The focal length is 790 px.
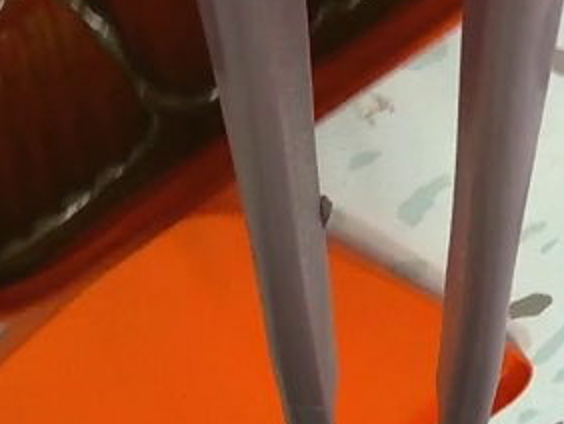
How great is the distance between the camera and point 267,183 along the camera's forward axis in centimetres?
7.5

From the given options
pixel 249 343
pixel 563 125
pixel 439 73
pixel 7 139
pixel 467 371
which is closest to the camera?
pixel 467 371

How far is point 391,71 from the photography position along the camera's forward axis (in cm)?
10.0

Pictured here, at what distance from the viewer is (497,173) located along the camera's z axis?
7.1 centimetres

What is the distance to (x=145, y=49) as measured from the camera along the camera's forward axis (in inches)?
4.30

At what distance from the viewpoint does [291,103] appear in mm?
73

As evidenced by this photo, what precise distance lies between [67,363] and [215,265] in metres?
0.05

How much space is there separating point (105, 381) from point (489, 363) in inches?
6.25

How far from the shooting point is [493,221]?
0.07 m

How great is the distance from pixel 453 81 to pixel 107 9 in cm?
10.0

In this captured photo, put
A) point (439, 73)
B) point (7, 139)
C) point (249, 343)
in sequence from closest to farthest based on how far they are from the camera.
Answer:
point (7, 139), point (439, 73), point (249, 343)

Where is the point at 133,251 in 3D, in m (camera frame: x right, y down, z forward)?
(-0.020, 0.006, 0.112)

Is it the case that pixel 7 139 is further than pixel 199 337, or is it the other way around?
pixel 199 337

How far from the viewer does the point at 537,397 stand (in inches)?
13.14

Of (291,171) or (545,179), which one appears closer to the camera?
(291,171)

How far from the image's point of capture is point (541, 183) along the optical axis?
0.22 metres

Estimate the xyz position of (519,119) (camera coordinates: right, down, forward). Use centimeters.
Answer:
(2.1, -0.8, 6.8)

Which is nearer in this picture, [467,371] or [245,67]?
[245,67]

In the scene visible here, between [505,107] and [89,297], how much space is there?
151 mm

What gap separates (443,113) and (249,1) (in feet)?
0.44

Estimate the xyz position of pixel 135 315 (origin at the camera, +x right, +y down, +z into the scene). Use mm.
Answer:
(-38, 27, 210)

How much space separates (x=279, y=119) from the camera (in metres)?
0.07

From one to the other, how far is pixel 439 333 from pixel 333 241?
0.07m
